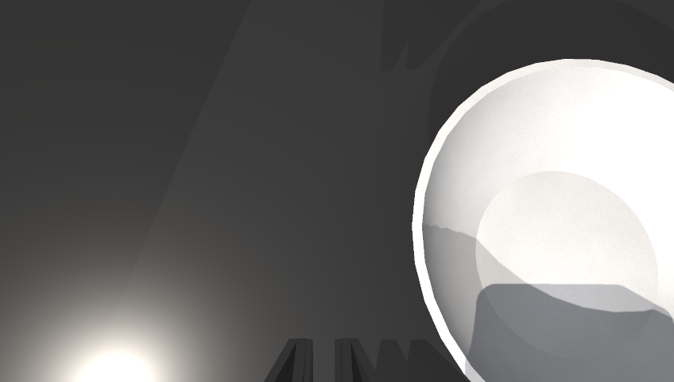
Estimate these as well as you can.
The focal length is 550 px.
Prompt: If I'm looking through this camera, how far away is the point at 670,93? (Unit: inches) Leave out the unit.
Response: 7.4

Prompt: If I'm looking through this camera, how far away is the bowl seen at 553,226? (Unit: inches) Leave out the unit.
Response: 7.9

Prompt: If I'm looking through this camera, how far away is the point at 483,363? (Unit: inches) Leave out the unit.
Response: 6.5

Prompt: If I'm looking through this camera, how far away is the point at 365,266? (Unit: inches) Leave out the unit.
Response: 7.6

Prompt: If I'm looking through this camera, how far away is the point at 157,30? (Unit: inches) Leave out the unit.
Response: 8.4

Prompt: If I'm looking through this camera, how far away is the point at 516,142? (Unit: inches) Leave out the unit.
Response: 7.9

